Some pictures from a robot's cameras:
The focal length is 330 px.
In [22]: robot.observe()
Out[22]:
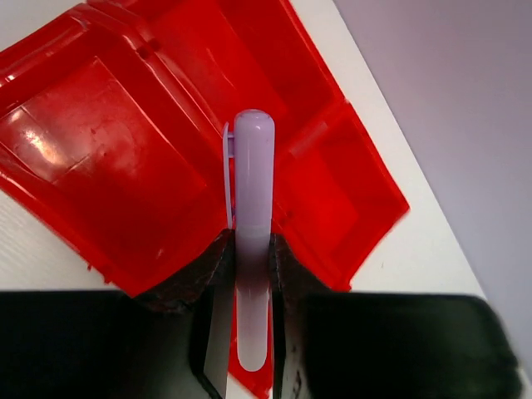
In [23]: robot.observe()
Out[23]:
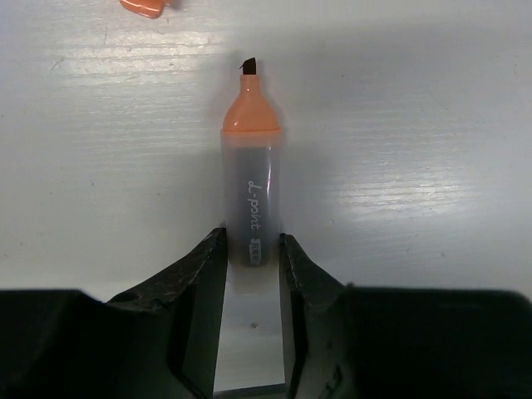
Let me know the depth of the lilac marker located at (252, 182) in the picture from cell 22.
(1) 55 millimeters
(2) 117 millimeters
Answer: 2
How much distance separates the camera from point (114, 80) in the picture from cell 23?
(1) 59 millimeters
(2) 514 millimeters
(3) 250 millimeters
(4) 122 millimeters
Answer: 4
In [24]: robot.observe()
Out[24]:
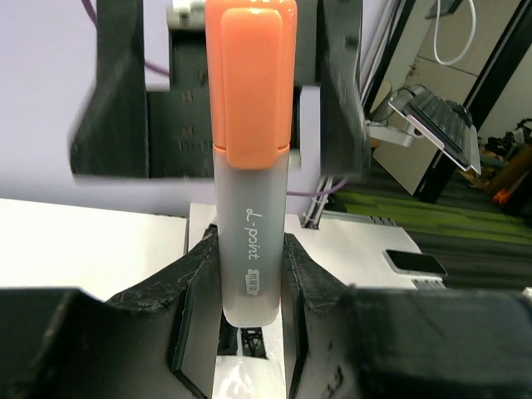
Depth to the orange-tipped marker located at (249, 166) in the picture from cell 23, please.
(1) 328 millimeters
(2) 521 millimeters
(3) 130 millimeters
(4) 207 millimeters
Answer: 3
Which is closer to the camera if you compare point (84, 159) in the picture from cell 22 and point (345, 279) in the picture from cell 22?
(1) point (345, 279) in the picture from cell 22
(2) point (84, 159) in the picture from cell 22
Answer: 2
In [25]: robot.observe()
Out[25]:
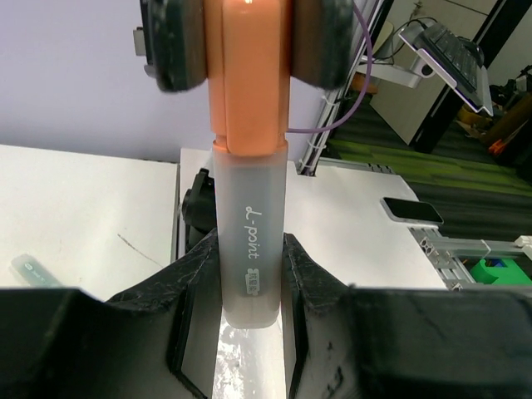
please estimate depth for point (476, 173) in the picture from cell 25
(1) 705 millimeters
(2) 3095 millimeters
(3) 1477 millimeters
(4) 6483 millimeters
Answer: 2
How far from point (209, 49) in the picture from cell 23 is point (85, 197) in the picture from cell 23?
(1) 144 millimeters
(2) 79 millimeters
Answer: 2
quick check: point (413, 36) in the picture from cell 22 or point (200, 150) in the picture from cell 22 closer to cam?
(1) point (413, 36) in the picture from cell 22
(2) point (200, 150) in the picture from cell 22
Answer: 2
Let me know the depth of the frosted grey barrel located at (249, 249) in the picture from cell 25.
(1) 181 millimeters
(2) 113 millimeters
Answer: 2
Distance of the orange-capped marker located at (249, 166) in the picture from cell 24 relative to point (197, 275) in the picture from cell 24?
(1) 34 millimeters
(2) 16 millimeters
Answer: 1
